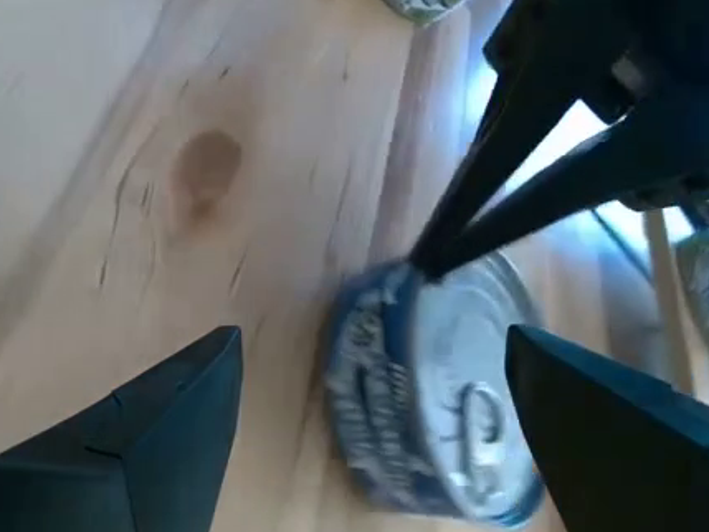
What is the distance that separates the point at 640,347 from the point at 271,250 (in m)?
0.326

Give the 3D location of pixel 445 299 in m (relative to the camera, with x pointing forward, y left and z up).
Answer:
(0.162, -0.027, -0.010)

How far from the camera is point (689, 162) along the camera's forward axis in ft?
0.432

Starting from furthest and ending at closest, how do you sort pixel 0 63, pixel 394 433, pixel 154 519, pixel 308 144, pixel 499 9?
pixel 499 9 > pixel 308 144 > pixel 394 433 > pixel 0 63 > pixel 154 519

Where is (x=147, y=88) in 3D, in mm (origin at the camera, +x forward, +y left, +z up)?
(142, 56, 48)

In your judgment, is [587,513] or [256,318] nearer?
[587,513]

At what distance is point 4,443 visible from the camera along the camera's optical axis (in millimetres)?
98

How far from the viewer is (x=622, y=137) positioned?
0.135 m

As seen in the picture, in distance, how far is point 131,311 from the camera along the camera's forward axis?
123 millimetres

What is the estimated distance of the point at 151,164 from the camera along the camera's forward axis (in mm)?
137

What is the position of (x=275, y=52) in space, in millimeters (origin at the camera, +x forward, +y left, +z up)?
(186, 28, 75)

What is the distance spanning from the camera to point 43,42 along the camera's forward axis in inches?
4.87

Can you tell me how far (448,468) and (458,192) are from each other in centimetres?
7.2

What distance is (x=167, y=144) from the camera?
0.467ft

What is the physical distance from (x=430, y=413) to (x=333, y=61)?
5.48 inches

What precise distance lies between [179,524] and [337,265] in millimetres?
113

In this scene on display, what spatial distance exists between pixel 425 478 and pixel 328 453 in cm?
2.9

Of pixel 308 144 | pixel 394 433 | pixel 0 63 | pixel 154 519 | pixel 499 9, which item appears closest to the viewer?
pixel 154 519

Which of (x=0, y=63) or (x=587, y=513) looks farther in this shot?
(x=0, y=63)

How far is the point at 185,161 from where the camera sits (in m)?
0.145

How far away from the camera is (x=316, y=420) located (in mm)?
155

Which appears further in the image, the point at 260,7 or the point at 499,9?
the point at 499,9
